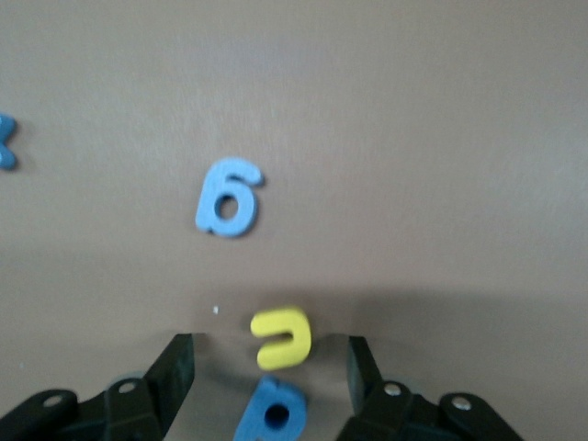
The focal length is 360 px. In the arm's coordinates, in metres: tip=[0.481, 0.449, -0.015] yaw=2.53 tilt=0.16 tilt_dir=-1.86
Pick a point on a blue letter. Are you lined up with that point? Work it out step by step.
Blue letter: at (225, 178)
Where the gripper would land: (272, 351)
Offset right in the picture: about -0.017 m
Offset up in the picture: about 0.078 m
Picture right, in the arm's axes = (cos(yaw), sin(yaw)) = (cos(2.53), sin(2.53)) = (-0.819, 0.574)
Picture up, in the arm's axes = (-sin(yaw), cos(yaw)) = (-0.574, -0.819)
Move = offset right * picture right + offset up * picture up = -0.017 * (-0.819, 0.574) + 0.078 * (-0.574, -0.819) = (-0.031, -0.074) m
Goal = tip + move = (0.481, 0.449) + (-0.031, -0.074) = (0.450, 0.375) m
Length of the move = sqrt((-0.031)^2 + (-0.074)^2) = 0.080 m
Lined up (within 0.02 m)? 0.080 >= 0.02, so no
